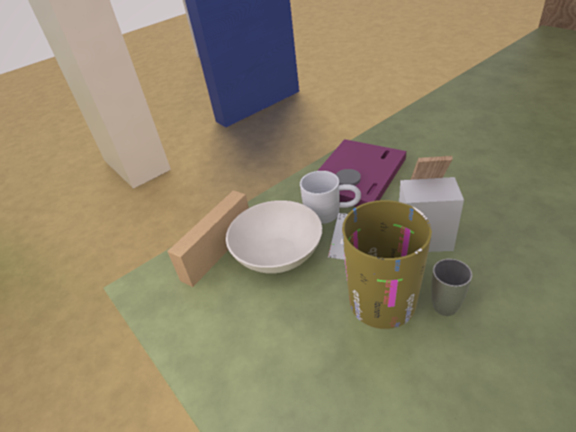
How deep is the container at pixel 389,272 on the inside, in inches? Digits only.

6

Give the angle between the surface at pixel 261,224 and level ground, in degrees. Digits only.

49

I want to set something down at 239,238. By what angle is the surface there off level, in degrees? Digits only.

54

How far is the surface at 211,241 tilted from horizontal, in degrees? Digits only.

90

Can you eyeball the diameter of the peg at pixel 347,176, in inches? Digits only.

2

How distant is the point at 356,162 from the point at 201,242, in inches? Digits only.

16

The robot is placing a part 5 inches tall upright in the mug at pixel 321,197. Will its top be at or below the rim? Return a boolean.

False

